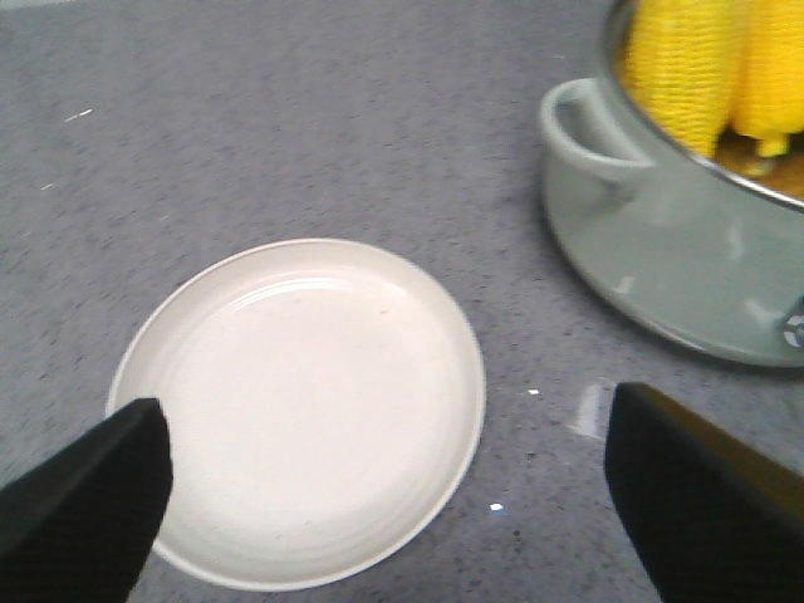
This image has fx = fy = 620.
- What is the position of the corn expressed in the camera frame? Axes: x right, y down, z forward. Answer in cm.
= (22.2, -9.9, 36.4)
